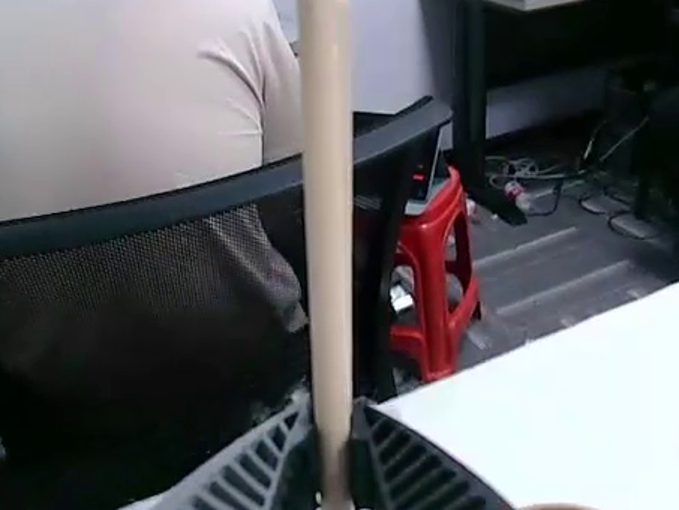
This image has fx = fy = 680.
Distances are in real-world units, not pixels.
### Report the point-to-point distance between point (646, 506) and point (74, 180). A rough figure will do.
Approximately 19 in

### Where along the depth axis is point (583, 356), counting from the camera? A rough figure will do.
Approximately 19 in

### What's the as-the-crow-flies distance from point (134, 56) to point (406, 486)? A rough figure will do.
Approximately 22 in

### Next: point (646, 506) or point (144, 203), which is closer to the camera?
Point (646, 506)

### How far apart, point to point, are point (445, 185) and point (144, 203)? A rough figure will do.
Approximately 34 in

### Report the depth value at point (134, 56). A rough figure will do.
Approximately 23 in

